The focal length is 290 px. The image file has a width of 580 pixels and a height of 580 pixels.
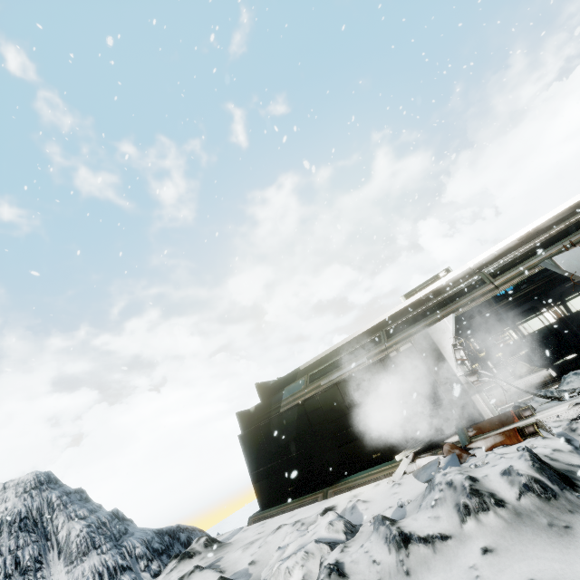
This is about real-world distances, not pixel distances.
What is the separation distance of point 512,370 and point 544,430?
339 inches

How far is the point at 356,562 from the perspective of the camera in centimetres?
445

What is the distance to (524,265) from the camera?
312 inches

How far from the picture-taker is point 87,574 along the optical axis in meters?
8.47

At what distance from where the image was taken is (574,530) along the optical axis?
137 inches

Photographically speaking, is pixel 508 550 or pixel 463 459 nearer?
pixel 508 550

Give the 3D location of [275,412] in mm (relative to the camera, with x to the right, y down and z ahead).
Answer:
(-600, 4926, 11633)

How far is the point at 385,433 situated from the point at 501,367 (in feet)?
29.9

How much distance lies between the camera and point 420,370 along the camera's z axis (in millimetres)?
8680

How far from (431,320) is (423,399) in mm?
2364

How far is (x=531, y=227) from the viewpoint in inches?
393

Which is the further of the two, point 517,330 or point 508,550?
point 517,330

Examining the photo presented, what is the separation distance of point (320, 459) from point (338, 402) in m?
2.06

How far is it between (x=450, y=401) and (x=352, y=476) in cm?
387

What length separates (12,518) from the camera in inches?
368

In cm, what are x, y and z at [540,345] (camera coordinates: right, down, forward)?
(1157, 257, 1339)

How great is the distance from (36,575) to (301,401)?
9.01 m

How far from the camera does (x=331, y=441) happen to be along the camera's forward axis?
31.9ft

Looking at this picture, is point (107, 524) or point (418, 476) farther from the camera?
point (107, 524)

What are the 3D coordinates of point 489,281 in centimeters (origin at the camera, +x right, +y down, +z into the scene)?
(581, -25, 843)

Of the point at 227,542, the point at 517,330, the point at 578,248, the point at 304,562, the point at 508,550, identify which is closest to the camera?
the point at 508,550

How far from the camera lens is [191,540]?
11.6 meters

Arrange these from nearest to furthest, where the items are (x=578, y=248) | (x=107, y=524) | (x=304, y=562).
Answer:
(x=304, y=562), (x=578, y=248), (x=107, y=524)
